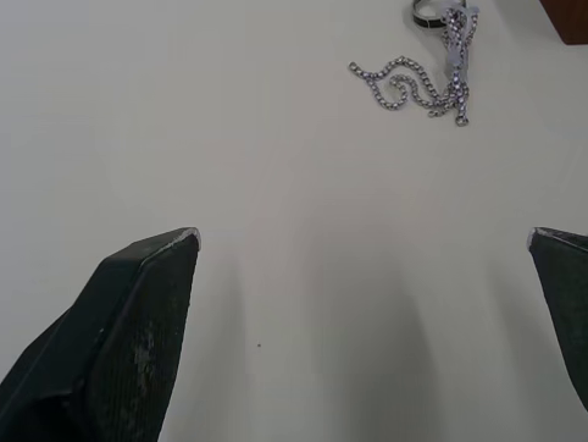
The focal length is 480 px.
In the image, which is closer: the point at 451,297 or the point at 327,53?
the point at 451,297

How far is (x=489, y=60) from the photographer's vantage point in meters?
0.186

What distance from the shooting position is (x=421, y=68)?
0.180 meters

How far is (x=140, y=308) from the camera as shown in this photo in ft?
0.237

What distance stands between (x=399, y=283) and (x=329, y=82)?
0.081 meters

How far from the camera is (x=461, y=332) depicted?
0.437 feet

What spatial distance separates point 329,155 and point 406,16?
0.266ft

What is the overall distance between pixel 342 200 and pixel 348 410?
0.203 feet

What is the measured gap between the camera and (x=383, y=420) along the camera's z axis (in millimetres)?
122

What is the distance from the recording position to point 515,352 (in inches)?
5.14

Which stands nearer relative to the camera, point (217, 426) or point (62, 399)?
point (62, 399)

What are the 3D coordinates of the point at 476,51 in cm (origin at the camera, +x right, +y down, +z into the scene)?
(7.4, -6.8, 18.8)

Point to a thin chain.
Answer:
(422, 78)

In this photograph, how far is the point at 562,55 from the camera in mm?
189

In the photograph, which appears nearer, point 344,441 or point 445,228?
point 344,441

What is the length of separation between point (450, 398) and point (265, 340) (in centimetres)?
5.1

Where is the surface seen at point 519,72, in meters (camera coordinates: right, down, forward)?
(0.089, -0.059, 0.183)

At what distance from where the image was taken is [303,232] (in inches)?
5.79
